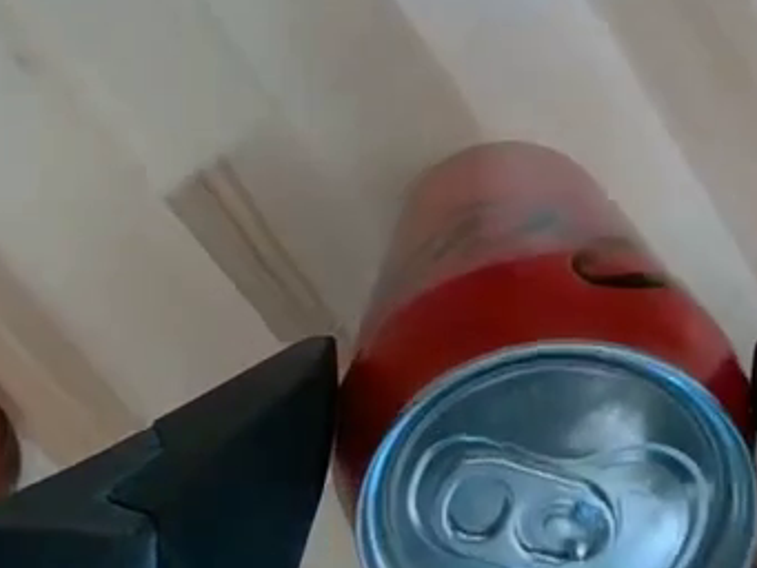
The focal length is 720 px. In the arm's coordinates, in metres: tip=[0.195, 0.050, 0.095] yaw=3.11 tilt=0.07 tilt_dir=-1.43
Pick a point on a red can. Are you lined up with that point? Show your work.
Red can: at (547, 345)
Spot straight below the gripper: (545, 369)
Error right in the image ≈ -0.001 m
Error up in the image ≈ 0.012 m
Image right, in the arm's axes = (cos(yaw), sin(yaw)) = (cos(3.11), sin(3.11)) = (-1.000, 0.032)
Image up, in the arm's axes = (-sin(yaw), cos(yaw)) = (-0.032, -1.000)
Move = error right × image right + error up × image up = -0.001 × (-1.000, 0.032) + 0.012 × (-0.032, -1.000) = (0.001, -0.012) m
New position = tip + move = (0.195, 0.050) + (0.001, -0.012) = (0.196, 0.038) m
Length of the move = √(0.001² + (-0.012)²) = 0.012 m
Lined up (within 0.02 m)? 0.012 < 0.02, so yes
